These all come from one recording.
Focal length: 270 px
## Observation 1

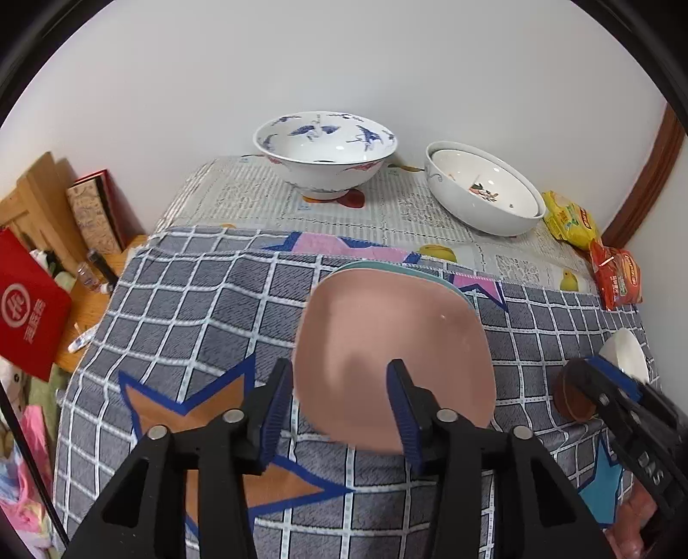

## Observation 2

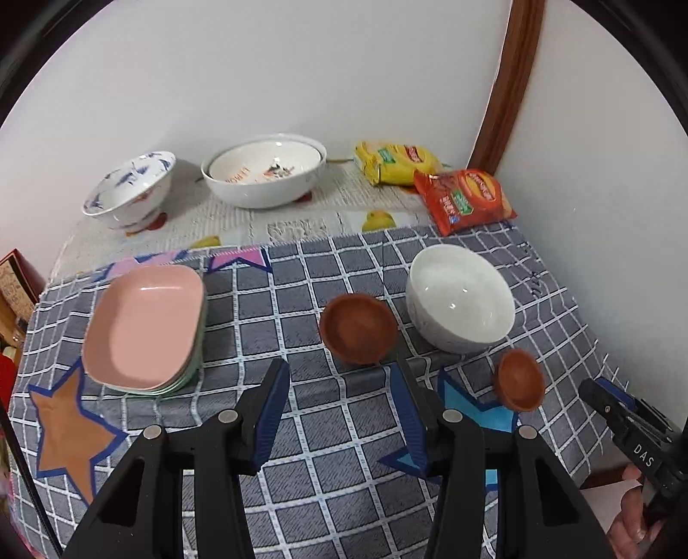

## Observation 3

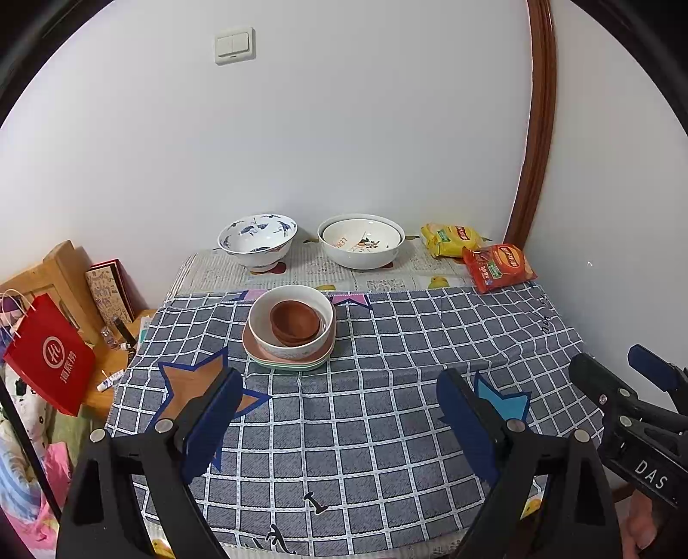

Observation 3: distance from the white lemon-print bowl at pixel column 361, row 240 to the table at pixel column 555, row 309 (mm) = 522
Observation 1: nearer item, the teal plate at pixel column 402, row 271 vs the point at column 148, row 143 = teal plate at pixel column 402, row 271
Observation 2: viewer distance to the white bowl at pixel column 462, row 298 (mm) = 279
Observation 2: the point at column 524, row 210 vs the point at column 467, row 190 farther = point at column 524, row 210
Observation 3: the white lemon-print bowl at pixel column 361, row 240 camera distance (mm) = 648
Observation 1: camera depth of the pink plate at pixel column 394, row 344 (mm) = 200
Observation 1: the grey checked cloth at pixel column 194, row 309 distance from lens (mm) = 211
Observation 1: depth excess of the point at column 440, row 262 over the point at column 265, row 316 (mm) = 47
